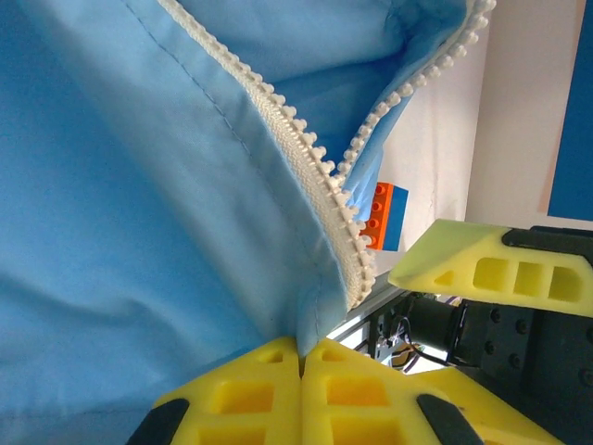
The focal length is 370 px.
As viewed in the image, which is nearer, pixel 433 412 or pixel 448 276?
pixel 433 412

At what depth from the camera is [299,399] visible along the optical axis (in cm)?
6.4

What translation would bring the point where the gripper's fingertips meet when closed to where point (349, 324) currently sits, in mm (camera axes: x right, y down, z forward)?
(56, 76, 302)

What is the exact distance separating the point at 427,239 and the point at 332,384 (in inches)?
3.08

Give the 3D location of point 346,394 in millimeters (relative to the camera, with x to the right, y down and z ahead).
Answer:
(10, 35, 73)

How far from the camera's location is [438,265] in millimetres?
118

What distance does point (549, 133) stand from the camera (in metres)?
0.625

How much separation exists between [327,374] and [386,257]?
1.239 ft

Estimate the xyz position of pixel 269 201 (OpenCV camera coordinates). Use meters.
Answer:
(-0.006, -0.004, 0.078)

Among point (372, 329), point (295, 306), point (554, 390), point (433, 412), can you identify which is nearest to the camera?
point (433, 412)

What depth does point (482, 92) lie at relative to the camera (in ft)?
2.217

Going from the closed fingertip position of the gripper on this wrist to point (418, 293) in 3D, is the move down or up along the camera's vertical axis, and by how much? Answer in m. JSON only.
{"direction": "down", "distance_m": 0.064}

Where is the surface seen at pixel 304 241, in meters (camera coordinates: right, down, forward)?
(0.002, 0.004, 0.079)

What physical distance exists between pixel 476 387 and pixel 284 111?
0.475 feet

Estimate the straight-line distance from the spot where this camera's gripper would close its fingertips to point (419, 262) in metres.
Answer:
0.055

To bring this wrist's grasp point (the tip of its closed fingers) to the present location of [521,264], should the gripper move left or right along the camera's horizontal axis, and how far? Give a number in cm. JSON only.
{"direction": "right", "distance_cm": 7.1}

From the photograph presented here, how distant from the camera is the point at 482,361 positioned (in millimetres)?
177

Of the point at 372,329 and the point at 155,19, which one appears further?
the point at 372,329

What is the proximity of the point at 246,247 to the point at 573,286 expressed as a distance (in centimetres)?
10.6

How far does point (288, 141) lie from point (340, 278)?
3.1 cm

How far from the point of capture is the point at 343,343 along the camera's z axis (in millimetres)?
389

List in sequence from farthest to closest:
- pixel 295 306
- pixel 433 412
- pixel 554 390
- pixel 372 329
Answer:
pixel 372 329, pixel 554 390, pixel 295 306, pixel 433 412

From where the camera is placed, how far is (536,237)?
117 mm

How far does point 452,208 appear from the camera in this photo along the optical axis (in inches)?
24.22

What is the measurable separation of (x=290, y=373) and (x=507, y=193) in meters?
0.729

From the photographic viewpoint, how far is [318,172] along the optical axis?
74mm

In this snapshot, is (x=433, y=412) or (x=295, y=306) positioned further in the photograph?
(x=295, y=306)
